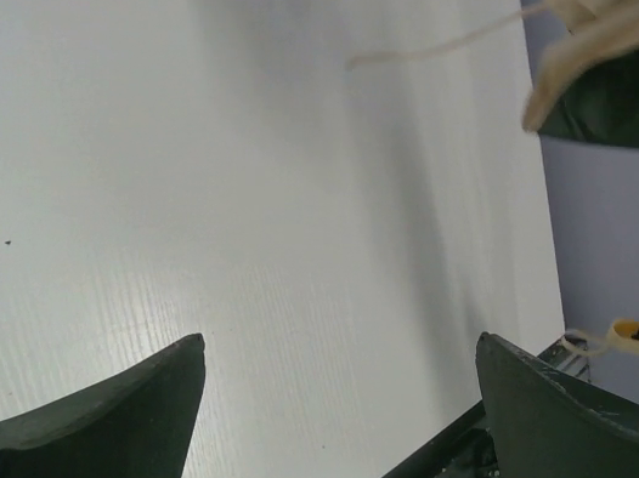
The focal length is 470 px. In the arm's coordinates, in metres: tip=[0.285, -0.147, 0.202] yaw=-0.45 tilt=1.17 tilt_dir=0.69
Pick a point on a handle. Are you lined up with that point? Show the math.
Handle: pixel (637, 337)
Spot straight below the gripper: (124, 335)
Offset right in the picture ≈ 0.438 m
Offset up in the picture ≈ -0.006 m
Picture right, in the arm's axes = (cos(yaw), sin(yaw)) = (cos(-0.45), sin(-0.45)) = (0.900, -0.435)
Picture up, in the arm's axes = (-sin(yaw), cos(yaw)) = (0.435, 0.900)
Move = offset right × picture right + offset up × picture up = 0.438 × (0.900, -0.435) + (-0.006) × (0.435, 0.900) = (0.392, -0.196) m
Target = tip + move = (0.285, -0.147) + (0.392, -0.196) = (0.677, -0.343) m
Distance to move = √(0.392² + (-0.196)²) = 0.438 m
Lined up (within 0.02 m)? 0.438 ≥ 0.02, so no
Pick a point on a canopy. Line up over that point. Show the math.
Canopy: pixel (634, 77)
Spot straight below the gripper: (124, 335)
Offset right in the picture ≈ 0.198 m
Offset up in the picture ≈ 0.149 m
Picture right, in the arm's axes = (cos(yaw), sin(yaw)) = (cos(-0.45), sin(-0.45)) = (0.900, -0.435)
Picture up, in the arm's axes = (-sin(yaw), cos(yaw)) = (0.435, 0.900)
Move = offset right × picture right + offset up × picture up = 0.198 × (0.900, -0.435) + 0.149 × (0.435, 0.900) = (0.243, 0.048) m
Target = tip + move = (0.285, -0.147) + (0.243, 0.048) = (0.528, -0.099) m
Distance to move = √(0.243² + 0.048²) = 0.248 m
Already lined up (within 0.02 m)? 0.248 ≥ 0.02, so no
